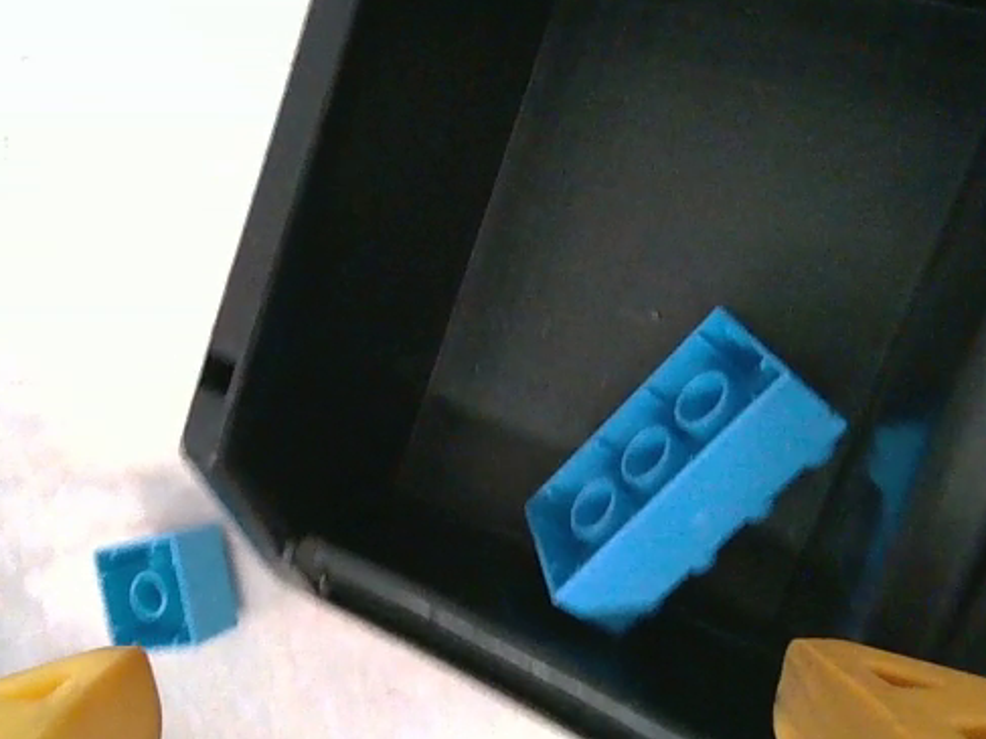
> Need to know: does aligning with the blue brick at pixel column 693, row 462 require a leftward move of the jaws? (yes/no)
no
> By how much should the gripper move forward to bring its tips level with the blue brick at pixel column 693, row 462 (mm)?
60 mm
